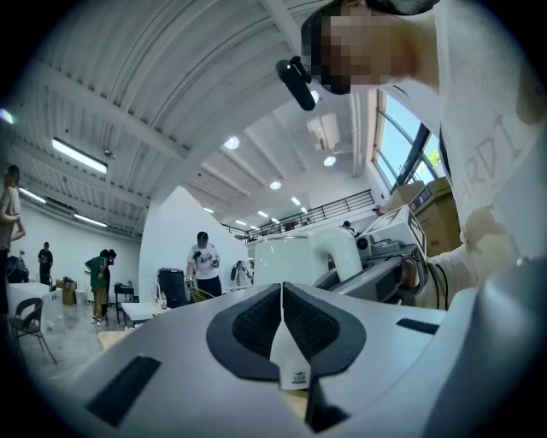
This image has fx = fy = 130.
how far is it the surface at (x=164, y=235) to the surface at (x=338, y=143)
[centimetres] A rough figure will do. 686
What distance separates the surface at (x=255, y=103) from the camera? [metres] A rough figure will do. 1.18
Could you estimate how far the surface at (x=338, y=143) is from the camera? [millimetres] 4804
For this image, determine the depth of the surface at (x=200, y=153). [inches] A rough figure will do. 63
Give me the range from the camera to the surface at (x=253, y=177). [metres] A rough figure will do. 7.34
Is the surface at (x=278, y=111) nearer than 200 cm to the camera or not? No
